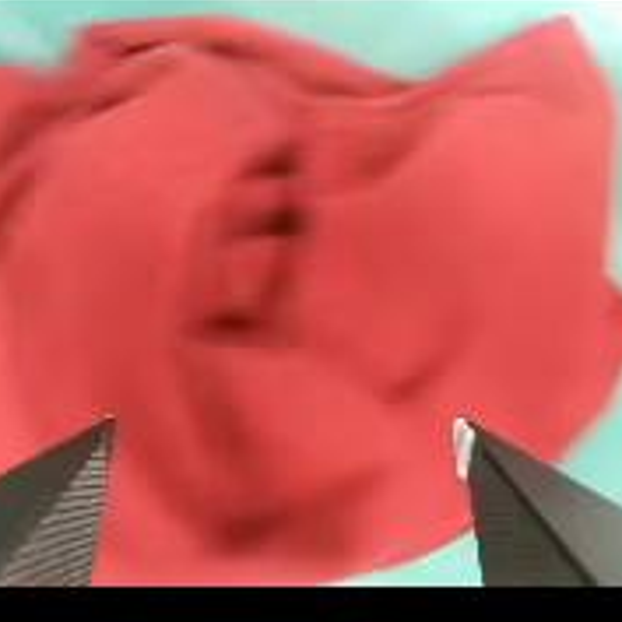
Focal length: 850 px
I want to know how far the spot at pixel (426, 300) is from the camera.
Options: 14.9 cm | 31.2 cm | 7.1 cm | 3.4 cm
31.2 cm
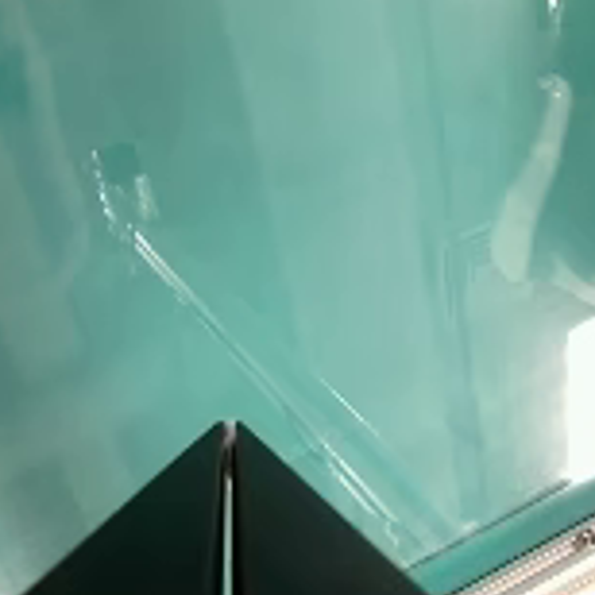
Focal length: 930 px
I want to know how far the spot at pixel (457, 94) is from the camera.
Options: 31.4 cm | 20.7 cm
31.4 cm
